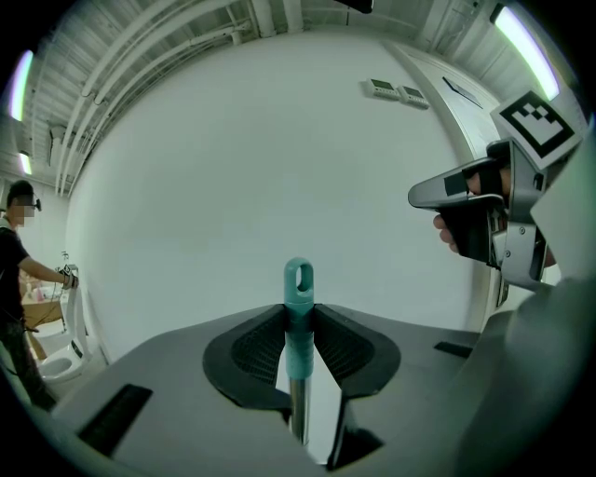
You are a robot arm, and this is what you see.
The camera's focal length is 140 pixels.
point (x=184, y=246) depth (mm): 286
point (x=184, y=271) depth from viewpoint (mm): 281
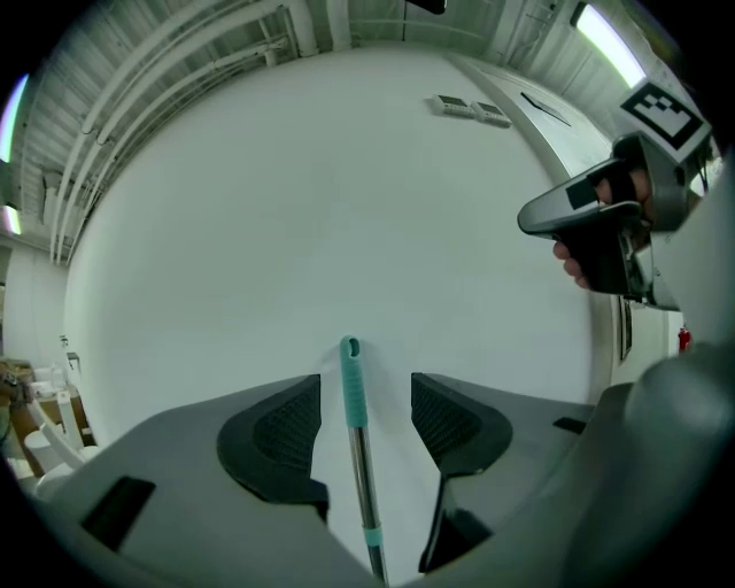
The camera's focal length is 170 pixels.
point (x=248, y=357) depth (mm): 219
point (x=446, y=216) depth from viewpoint (mm): 240
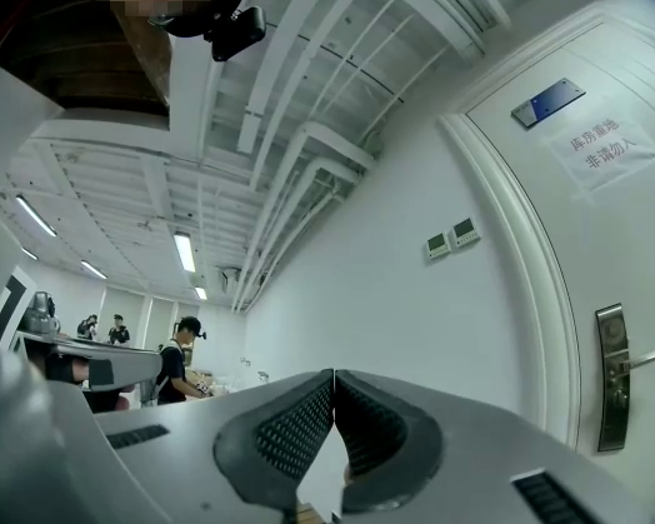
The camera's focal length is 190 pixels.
point (x=321, y=169) depth (mm): 1475
point (x=464, y=208) depth from viewpoint (mm): 599
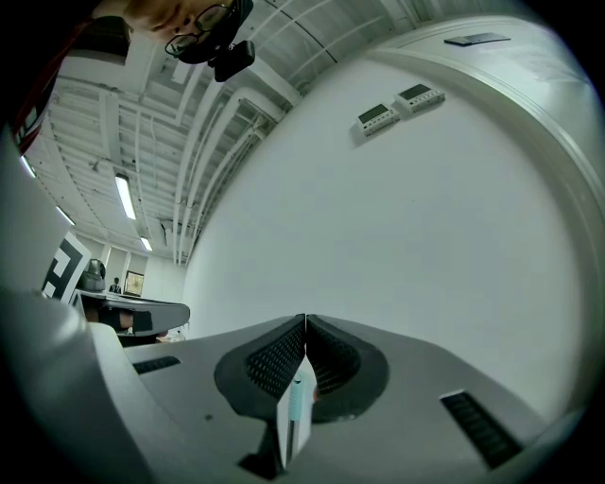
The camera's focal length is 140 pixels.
point (x=259, y=132) depth (mm): 872
point (x=219, y=146) depth from viewpoint (mm): 1244
